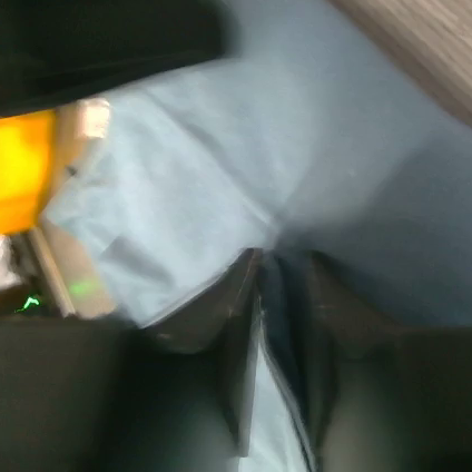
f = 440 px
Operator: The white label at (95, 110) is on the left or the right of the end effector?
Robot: Left.
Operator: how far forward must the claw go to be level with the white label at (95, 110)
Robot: 11.5 cm.
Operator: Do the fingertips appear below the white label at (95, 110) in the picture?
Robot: Yes.
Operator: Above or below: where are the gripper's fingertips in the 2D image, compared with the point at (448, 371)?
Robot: Above.
